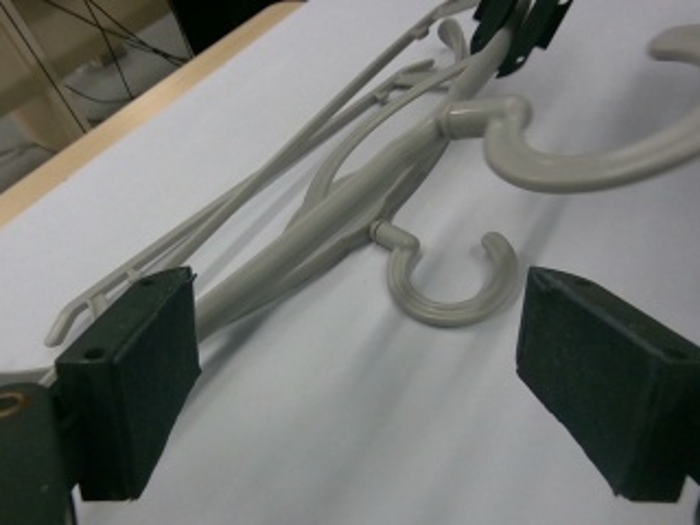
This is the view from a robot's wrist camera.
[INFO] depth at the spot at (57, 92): 55.5 in.
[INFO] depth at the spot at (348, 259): 10.7 in.
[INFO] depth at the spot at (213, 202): 12.5 in.
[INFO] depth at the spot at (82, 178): 15.1 in.
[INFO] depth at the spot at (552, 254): 9.9 in.
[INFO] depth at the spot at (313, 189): 12.1 in.
